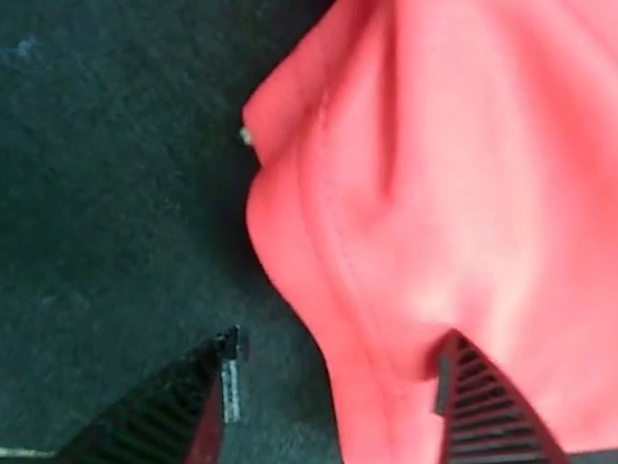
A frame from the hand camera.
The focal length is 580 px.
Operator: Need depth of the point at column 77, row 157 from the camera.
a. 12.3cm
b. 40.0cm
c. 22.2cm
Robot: a
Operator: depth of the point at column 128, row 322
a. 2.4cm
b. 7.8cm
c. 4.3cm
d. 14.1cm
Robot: d
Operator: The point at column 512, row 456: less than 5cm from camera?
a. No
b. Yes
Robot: a
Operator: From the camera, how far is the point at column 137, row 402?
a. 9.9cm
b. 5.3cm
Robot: a
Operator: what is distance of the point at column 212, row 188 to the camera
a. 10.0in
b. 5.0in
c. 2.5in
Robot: b
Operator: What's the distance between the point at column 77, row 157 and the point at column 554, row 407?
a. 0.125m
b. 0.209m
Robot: a
